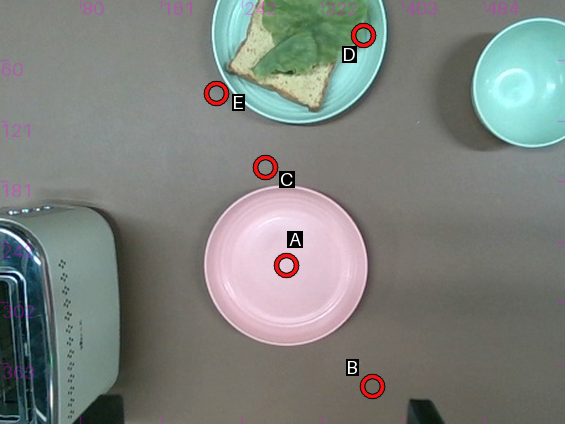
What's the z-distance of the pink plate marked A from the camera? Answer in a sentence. The depth is 60.2 cm.
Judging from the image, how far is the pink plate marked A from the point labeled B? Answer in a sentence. That's roughly 19.4 cm.
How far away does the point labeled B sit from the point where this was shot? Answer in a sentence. Its depth is about 60.8 cm.
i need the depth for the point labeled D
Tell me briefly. Somewhere near 56.5 cm.
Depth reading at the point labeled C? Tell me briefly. 59.4 cm or so.
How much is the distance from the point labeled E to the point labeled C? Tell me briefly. 10.7 cm or so.
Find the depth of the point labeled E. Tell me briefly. Roughly 59.0 cm.
